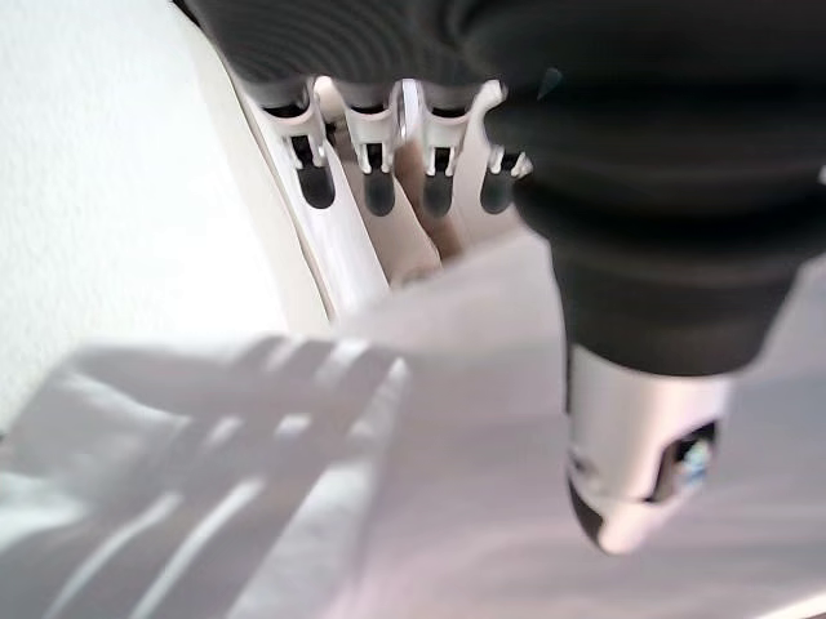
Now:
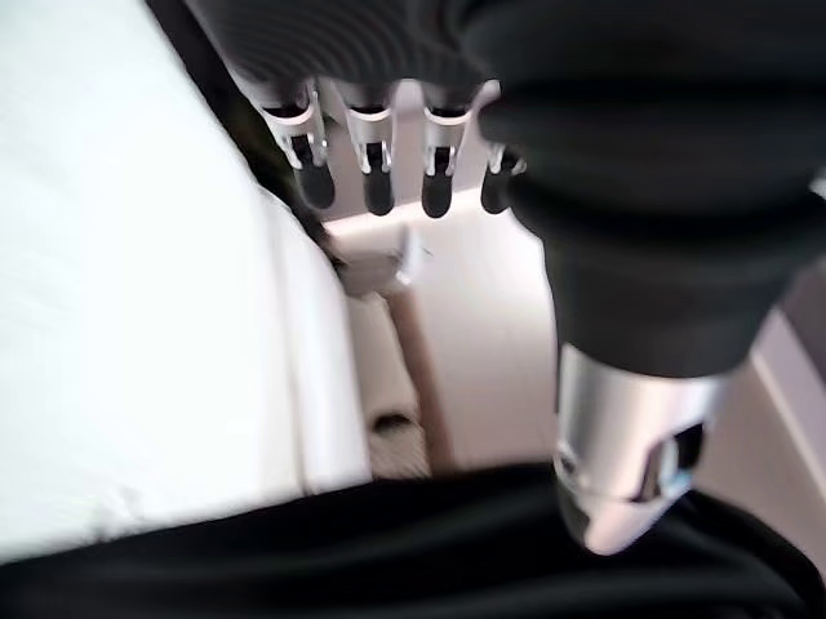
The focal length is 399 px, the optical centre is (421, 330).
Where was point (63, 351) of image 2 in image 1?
[0, 238]
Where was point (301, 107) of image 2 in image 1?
on the gripper
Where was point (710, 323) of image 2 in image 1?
on the gripper
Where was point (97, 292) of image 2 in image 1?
[18, 161]
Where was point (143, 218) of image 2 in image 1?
[50, 60]
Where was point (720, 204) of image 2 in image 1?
on the gripper
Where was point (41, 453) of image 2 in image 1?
[18, 357]
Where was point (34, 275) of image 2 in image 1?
out of view
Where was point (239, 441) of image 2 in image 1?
[258, 320]
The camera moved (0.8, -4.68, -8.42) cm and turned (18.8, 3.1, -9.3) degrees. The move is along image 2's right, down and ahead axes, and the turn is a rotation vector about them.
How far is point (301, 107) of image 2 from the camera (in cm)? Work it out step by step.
Same point in image 1: it moves with the camera, so can't triangulate
Estimated depth ≈ 11.1 cm
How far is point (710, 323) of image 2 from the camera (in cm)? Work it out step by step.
Same point in image 1: it moves with the camera, so can't triangulate
Estimated depth ≈ 6.6 cm
